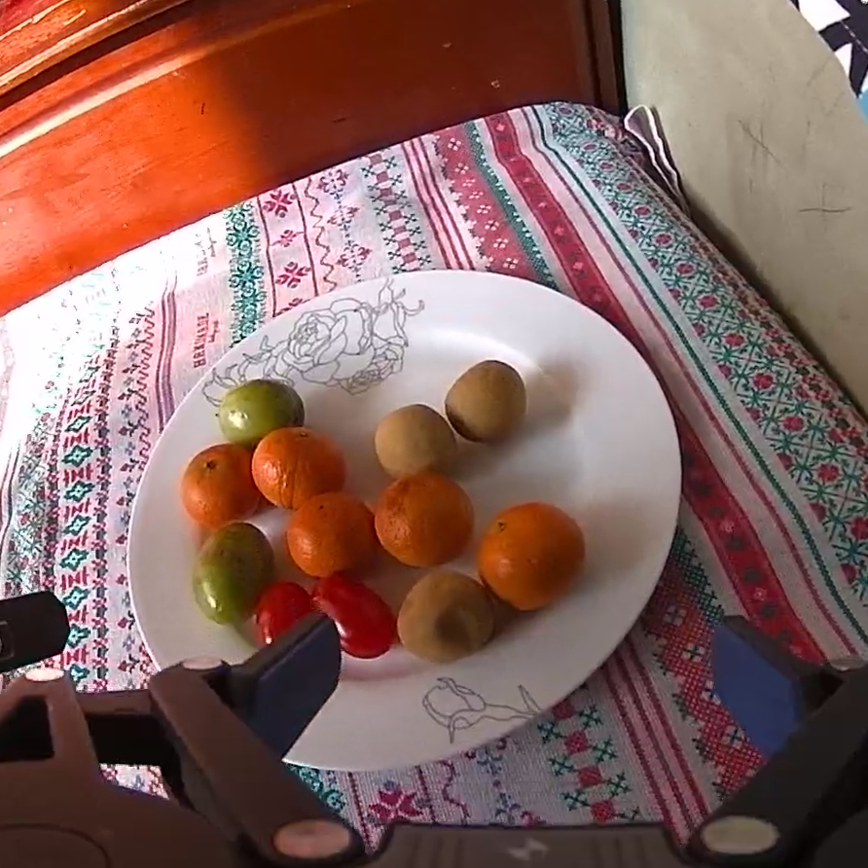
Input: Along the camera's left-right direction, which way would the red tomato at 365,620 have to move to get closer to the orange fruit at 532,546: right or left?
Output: right
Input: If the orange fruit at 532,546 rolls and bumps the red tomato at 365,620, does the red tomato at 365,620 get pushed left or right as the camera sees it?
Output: left
